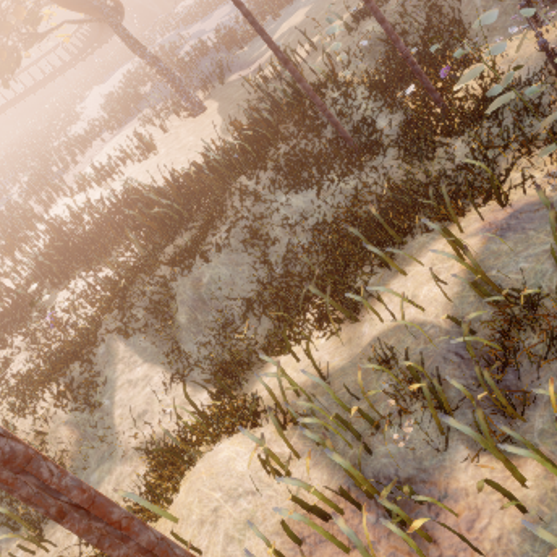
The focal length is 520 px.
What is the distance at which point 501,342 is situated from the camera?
6668 mm

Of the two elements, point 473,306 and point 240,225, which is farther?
point 240,225

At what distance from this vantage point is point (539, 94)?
1043 cm

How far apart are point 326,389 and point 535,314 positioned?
278 centimetres

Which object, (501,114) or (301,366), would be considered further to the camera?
(501,114)

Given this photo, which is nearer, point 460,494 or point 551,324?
point 460,494

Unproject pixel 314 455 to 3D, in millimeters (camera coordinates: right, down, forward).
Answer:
(442, 2448, 7549)

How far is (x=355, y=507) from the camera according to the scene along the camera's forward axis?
6.68 meters

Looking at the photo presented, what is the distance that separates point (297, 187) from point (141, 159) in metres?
13.6

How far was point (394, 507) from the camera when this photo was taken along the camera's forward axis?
5.73 metres

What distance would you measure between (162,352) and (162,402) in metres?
1.67

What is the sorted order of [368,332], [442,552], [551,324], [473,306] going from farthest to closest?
[368,332] → [473,306] → [551,324] → [442,552]

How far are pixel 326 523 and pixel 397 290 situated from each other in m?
3.87

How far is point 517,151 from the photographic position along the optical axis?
9.65 metres

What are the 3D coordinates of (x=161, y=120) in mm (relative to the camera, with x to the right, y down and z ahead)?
(-6464, -8618, 27043)

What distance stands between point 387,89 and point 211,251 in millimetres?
6610

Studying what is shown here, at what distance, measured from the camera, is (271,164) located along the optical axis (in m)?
13.3

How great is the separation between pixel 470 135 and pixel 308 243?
12.4ft

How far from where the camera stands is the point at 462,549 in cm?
577

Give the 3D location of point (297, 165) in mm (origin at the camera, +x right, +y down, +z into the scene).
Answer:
(393, -2905, 13287)

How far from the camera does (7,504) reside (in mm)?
10707

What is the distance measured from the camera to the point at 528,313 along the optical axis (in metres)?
6.57

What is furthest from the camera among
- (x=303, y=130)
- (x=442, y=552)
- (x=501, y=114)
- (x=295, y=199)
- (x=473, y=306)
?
(x=303, y=130)
